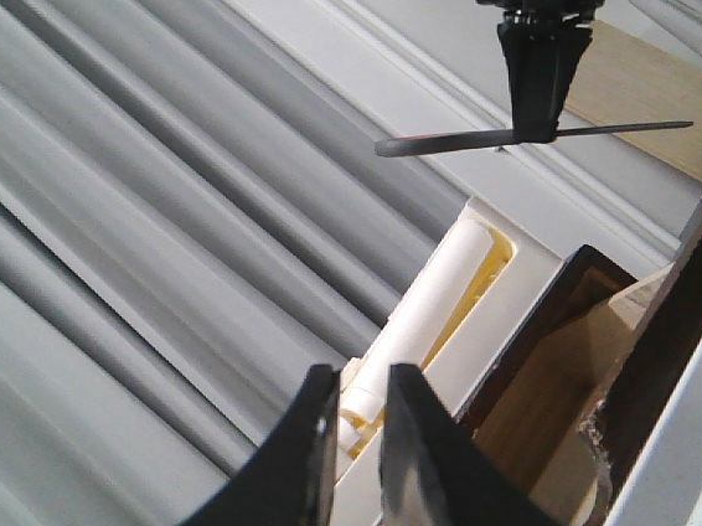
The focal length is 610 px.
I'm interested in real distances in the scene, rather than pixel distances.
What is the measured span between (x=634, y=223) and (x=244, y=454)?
30.62 inches

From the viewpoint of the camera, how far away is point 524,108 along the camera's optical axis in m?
0.368

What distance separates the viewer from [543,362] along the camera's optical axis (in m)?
0.462

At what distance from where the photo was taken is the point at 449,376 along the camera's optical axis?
1.121ft

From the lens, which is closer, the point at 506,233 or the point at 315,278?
the point at 506,233

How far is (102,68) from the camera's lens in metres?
1.032

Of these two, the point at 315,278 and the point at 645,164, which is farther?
the point at 645,164

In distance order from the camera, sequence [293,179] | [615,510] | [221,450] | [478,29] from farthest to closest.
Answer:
[478,29]
[293,179]
[221,450]
[615,510]

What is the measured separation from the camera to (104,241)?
92.6cm

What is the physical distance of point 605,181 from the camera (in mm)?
1130

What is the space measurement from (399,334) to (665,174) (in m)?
1.003

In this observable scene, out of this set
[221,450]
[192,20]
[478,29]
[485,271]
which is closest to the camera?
[485,271]

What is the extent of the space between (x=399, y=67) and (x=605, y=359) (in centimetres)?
87.3

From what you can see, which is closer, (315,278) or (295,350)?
(295,350)

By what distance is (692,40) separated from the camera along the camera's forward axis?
3.692 ft

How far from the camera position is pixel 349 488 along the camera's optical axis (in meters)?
0.313

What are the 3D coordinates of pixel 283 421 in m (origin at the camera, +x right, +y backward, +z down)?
(-0.010, -0.089, 0.023)

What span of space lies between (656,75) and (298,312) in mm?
888

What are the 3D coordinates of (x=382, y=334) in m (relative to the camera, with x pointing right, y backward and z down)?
(0.019, -0.370, 0.043)

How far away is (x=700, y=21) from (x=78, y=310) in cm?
115.9

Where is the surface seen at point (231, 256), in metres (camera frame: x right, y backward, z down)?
(-0.186, -0.956, -0.011)

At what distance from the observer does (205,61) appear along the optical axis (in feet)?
3.456

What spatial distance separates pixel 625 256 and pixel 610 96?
34.7cm
